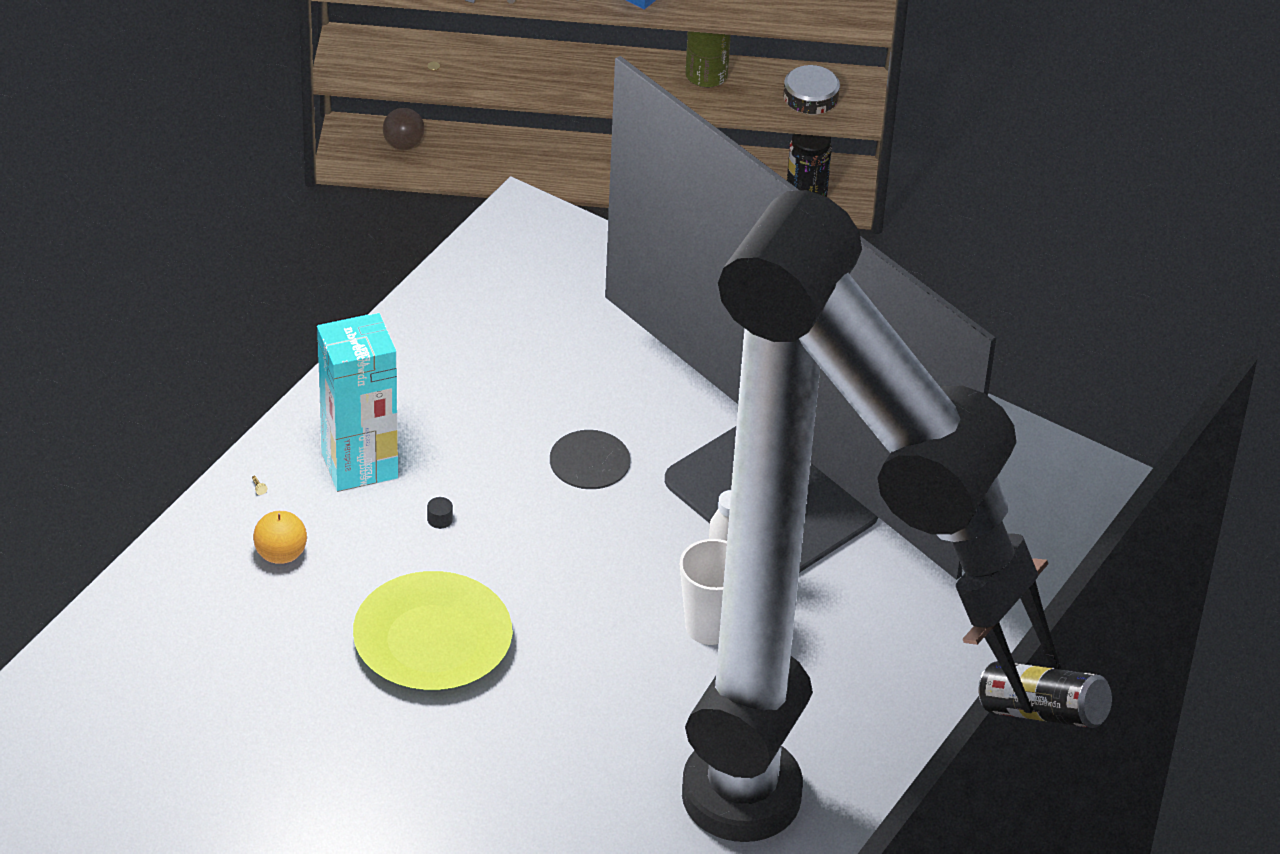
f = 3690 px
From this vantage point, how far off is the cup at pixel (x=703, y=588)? ~4.11 m
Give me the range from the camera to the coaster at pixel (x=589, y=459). ~4.38 m
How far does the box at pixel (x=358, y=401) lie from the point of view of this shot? ~4.24 m
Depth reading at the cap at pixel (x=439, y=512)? ~4.29 m
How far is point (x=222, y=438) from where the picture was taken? ~5.39 m
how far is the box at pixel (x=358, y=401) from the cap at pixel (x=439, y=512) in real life ~0.16 m
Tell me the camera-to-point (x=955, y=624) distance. ~4.22 m
